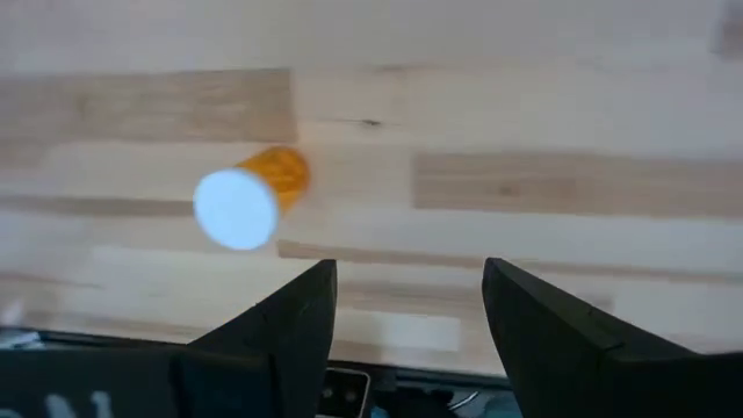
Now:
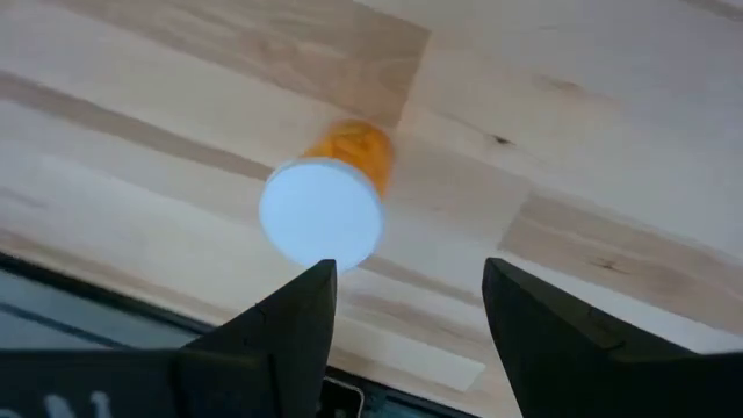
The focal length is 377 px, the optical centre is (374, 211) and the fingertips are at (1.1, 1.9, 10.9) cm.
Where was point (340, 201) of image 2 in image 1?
[240, 194]
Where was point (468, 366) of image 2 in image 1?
[447, 324]
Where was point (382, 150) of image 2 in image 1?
[294, 160]
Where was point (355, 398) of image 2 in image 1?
[363, 381]
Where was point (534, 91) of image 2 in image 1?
[375, 79]
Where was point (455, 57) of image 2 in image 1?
[313, 78]
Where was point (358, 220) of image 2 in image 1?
[256, 203]
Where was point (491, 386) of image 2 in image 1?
[476, 338]
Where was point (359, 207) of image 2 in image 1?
[254, 196]
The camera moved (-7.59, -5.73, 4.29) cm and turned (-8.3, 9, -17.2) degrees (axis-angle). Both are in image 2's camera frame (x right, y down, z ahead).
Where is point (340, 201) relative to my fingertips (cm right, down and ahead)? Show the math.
Match in image 1: (240, 194)
Lens distortion: small
Without the rotation = (240, 194) rotated by (8.3, -9, 17.2) degrees = (186, 83)
Shift in x = 186 − 340 = -154 px
Pixels from centre = 186 − 374 = -188 px
Depth = (focal length × move right − pixels from centre × move ahead) ÷ shift = (377 × (-7.59) − (-188) × 4.29) ÷ (-154) = (-2861.43 − (-806.52)) ÷ (-154) = -2054.91 ÷ (-154) = 13.3 cm
Right of the camera = (x − centre x) × depth ÷ focal length = (340 − 374) × 13.3 ÷ 377 = -1.2 cm
Down from the camera = (y − centre y) × depth ÷ focal length = (201 − 211) × 13.3 ÷ 377 = -0.4 cm
Offset = (right, down, depth) − fingertips = (-1.2, -0.4, 13.3) − (1.1, 1.9, 10.9) = (-2.3, -2.3, 2.4) cm
Would closing now pinch that exact spot? no
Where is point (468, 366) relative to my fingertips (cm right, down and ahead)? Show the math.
Match in image 1: (447, 324)
Lens distortion: small
Without the rotation = (447, 324) rotated by (8.3, -9, 17.2) degrees = (359, 273)
Shift in x = 359 − 468 = -109 px
Pixels from centre = 359 − 374 = -15 px
Depth = (focal length × move right − pixels from centre × move ahead) ÷ shift = (377 × (-7.59) − (-15) × 4.29) ÷ (-109) = (-2861.43 − (-64.35)) ÷ (-109) = -2797.08 ÷ (-109) = 25.7 cm
Right of the camera = (x − centre x) × depth ÷ focal length = (468 − 374) × 25.7 ÷ 377 = 6.4 cm
Down from the camera = (y − centre y) × depth ÷ focal length = (366 − 211) × 25.7 ÷ 377 = 10.6 cm
Offset = (right, down, depth) − fingertips = (6.4, 10.6, 25.7) − (1.1, 1.9, 10.9) = (5.3, 8.7, 14.8) cm
Would closing now pinch that exact spot? no
